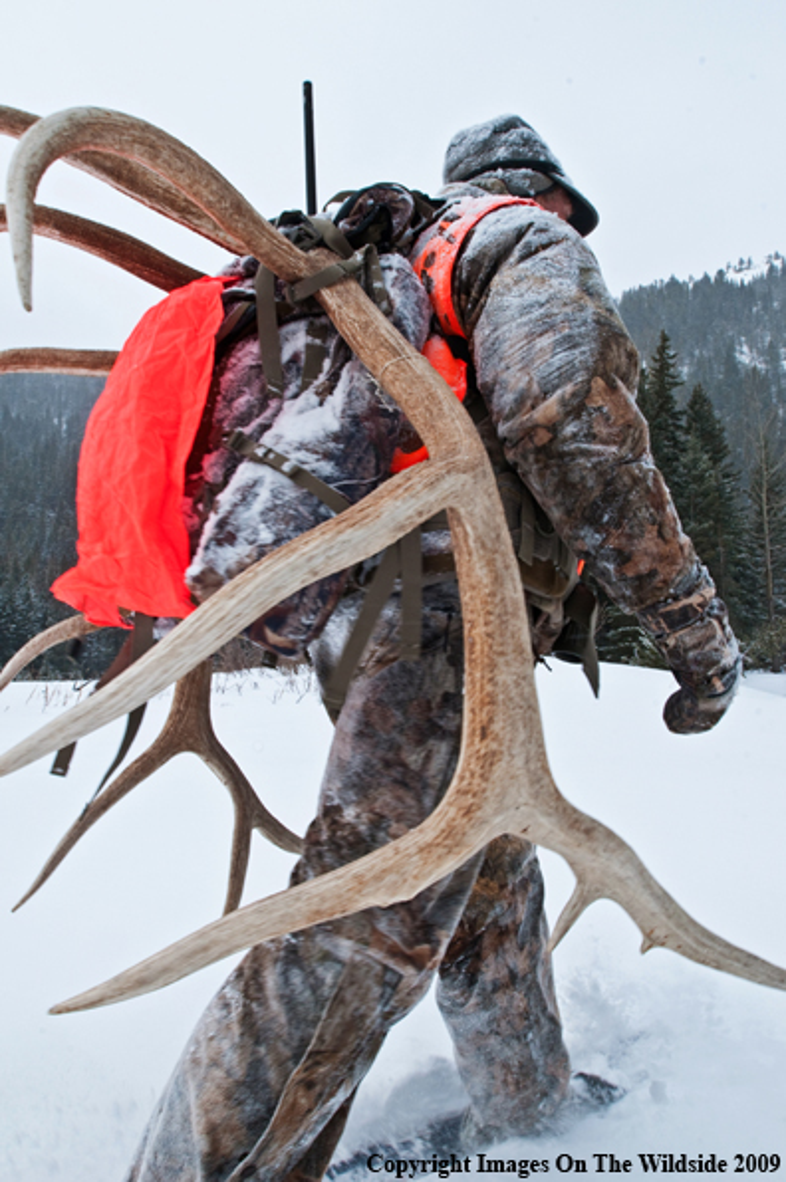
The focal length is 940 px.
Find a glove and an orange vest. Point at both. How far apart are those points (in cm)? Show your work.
Glove: pixel (695, 657), depth: about 130.7 cm
Orange vest: pixel (441, 292), depth: about 126.2 cm
Offset in the image plane: about 60.7 cm
Depth offset = 130.7 - 126.2 = 4.5 cm
Total distance = sqrt(offset in the image plane^2 + depth offset^2) = sqrt(60.7^2 + 4.5^2) = 60.9 cm
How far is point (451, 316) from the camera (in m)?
1.273
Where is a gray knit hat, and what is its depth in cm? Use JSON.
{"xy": [513, 163], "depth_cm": 148.4}
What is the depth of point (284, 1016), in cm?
115.3
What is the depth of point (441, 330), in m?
1.303
